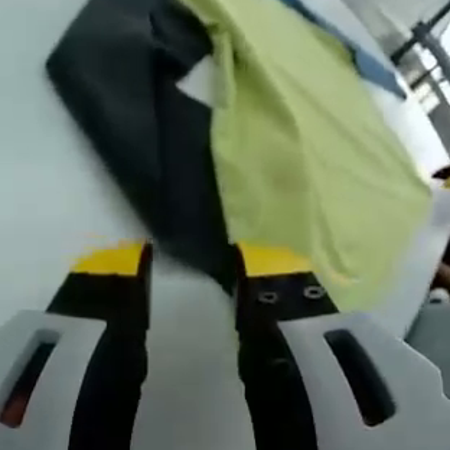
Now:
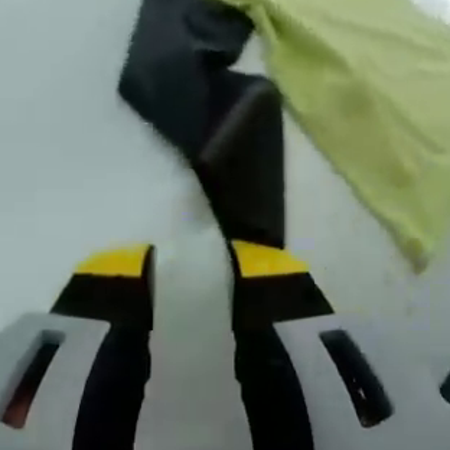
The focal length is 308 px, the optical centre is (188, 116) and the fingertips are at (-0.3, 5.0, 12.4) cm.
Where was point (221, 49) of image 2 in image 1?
[177, 58]
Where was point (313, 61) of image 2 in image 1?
[262, 113]
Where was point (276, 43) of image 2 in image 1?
[230, 78]
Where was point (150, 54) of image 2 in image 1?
[100, 29]
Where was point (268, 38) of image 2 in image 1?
[224, 69]
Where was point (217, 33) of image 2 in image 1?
[174, 40]
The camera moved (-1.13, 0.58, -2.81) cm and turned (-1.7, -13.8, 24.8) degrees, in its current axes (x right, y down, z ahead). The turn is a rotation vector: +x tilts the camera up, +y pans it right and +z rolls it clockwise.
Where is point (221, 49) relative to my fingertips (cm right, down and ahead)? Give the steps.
In image 1: (177, 58)
Lens distortion: small
Without the rotation = (177, 58) rotated by (1.7, 13.8, -24.8) degrees = (224, 42)
Shift in y = 42 - 49 = -7 px, too small to triangulate
Estimated depth ≈ 21.5 cm
Right of the camera = (x - centre x) × depth / focal length = (221 - 188) × 21.5 / 308 = 2.3 cm
Down from the camera = (y - centre y) × depth / focal length = (49 - 116) × 21.5 / 308 = -4.7 cm
Offset = (right, down, depth) - fingertips = (2.3, -4.7, 21.5) - (-0.3, 5.0, 12.4) = (2.6, -9.7, 9.1) cm
Would the fingertips close on that exact spot? no
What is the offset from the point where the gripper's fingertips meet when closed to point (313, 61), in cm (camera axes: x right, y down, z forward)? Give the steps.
In image 1: (262, 113)
Lens distortion: too large to triangulate
Estimated depth ≈ 21.2 cm
Right of the camera ≈ 9.3 cm
Down from the camera ≈ -4.1 cm
Offset = (right, down, depth) - fingertips = (9.3, -4.1, 21.2) - (-0.3, 5.0, 12.4) = (9.6, -9.1, 8.8) cm
Would the fingertips close on that exact spot? no
